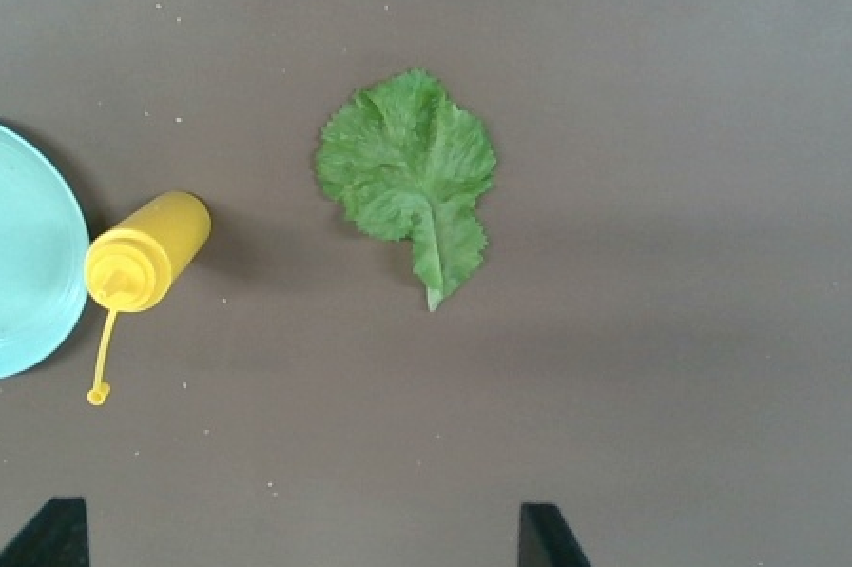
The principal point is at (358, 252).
Find x, y, z, in mm, such that the yellow squeeze bottle is at the fingertip point plus (x, y, z) along the camera axes x right, y down, z forward.

(-106, -56, 223)

Work out the vector from the gripper's fingertips to the green lettuce leaf, giving x, y, z in mm along the camera axes x right, y down, z forward.

(44, -126, 355)

